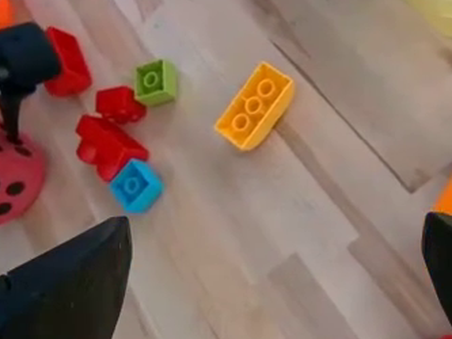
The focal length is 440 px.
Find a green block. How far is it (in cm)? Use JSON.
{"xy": [156, 73], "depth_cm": 38.6}
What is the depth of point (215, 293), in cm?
33.9
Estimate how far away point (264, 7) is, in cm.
37.4
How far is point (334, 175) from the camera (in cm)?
32.0
